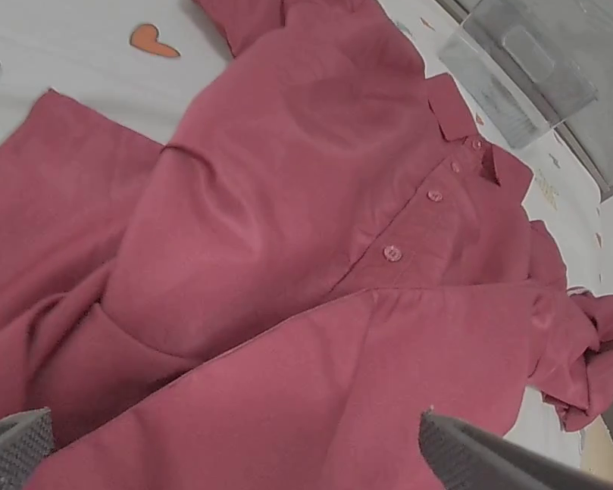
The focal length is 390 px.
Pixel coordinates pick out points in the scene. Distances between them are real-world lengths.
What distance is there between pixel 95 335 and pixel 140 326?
18 mm

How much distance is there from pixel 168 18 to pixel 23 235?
9.02 inches

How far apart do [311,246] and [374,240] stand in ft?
0.252

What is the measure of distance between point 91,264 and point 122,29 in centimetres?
19.3

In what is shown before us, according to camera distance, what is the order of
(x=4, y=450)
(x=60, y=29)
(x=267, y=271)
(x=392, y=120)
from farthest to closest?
(x=392, y=120)
(x=60, y=29)
(x=267, y=271)
(x=4, y=450)

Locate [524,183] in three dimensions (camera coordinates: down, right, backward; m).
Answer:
(-0.065, 0.246, -0.420)

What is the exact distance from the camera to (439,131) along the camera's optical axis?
1.341 ft

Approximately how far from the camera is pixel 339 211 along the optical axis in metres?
0.221

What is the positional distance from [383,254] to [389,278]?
0.017m

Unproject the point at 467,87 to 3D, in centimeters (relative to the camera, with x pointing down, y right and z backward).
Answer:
(-25.1, 27.0, -60.5)

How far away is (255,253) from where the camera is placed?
164mm

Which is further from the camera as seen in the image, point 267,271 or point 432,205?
point 432,205

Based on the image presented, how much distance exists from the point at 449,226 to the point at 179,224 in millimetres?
233

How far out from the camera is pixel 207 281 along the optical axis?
151 millimetres

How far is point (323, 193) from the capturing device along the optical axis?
20.5 cm

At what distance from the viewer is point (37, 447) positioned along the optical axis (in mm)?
77

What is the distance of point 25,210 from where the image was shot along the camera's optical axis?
0.449ft

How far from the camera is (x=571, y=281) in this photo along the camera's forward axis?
1.617ft

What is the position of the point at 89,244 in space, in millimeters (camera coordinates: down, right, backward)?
(0, -93, -153)

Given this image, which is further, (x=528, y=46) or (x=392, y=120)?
(x=528, y=46)

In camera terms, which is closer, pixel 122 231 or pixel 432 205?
pixel 122 231

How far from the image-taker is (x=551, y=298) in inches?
10.94

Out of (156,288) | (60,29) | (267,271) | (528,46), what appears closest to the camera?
(156,288)
